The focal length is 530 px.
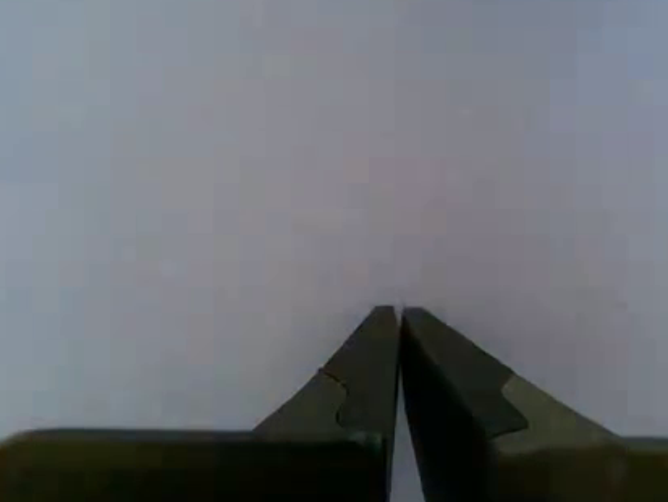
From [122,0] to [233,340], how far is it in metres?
0.09

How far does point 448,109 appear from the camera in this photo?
0.12m

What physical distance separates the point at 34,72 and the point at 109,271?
57 millimetres

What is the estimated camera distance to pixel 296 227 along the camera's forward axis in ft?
0.38

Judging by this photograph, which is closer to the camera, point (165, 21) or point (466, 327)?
point (466, 327)

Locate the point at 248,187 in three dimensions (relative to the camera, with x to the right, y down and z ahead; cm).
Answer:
(-2.0, -1.5, 12.0)

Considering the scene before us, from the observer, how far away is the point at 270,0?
0.423 ft

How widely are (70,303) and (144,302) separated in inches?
0.69

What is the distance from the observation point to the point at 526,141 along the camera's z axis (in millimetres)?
114

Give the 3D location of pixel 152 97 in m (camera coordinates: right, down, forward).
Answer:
(-0.044, -0.037, 0.127)

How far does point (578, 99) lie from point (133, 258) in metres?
0.11

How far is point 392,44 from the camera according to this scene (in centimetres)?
12.3

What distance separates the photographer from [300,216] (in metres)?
0.12

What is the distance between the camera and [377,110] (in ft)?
0.39

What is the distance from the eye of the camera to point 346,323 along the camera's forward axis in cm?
11.1

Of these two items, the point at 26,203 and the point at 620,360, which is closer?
the point at 620,360

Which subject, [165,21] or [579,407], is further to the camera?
[165,21]

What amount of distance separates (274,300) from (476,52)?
0.07 metres

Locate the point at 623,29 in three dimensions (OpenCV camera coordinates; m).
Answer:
(0.066, -0.050, 0.117)

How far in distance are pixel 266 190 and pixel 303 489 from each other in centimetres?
9.0

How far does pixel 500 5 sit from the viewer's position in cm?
12.2
